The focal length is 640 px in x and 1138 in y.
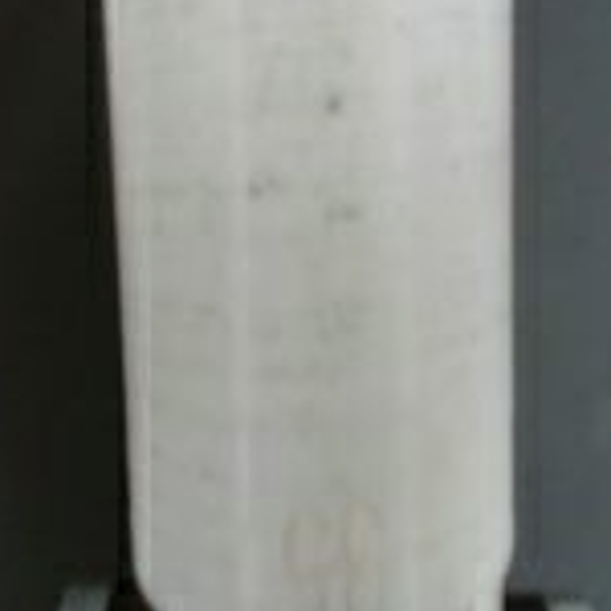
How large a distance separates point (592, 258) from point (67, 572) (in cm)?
11.8

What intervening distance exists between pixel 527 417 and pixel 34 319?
0.103 m

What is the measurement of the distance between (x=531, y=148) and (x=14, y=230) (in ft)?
0.355

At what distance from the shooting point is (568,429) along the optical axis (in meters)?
0.144

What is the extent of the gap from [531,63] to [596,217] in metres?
0.025

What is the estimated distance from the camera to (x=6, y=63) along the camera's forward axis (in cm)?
12.2

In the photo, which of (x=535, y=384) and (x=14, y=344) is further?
(x=535, y=384)

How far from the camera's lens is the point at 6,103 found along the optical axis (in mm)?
122

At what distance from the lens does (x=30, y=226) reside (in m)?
0.123

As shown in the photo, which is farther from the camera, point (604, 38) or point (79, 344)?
point (604, 38)

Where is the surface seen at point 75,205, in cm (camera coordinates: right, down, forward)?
(-4.5, -1.1, 12.4)

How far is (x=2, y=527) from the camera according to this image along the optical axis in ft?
0.398

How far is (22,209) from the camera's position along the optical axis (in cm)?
12.2

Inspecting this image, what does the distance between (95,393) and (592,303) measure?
0.108 metres

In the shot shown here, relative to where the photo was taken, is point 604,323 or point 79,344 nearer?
point 79,344

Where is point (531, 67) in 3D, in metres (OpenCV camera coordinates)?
(0.050, -0.030, 0.143)

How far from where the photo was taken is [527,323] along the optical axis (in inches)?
5.62

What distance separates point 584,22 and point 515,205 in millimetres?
29

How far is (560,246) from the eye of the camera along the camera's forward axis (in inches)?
5.69

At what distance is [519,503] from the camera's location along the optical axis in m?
0.142

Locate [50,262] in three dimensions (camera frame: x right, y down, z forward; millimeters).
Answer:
(-49, -5, 123)
